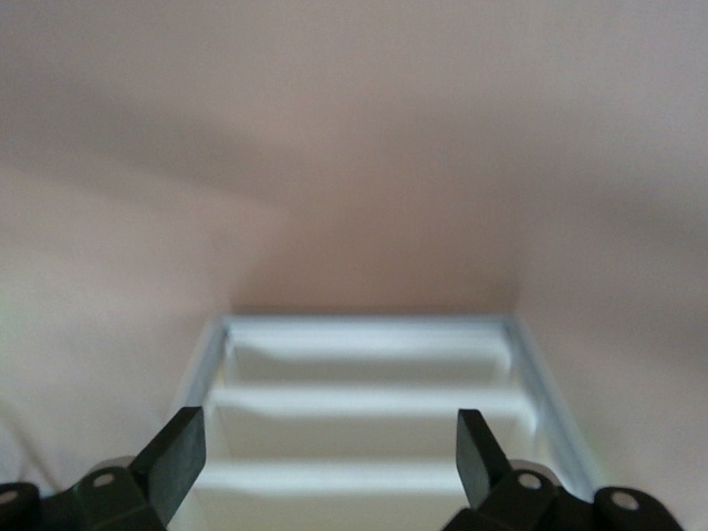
The scene depth at pixel (198, 381) is 13 inches.
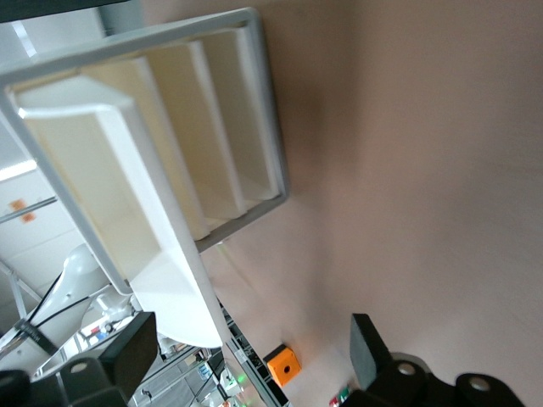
The scene depth at pixel (223, 103) is 17 inches.
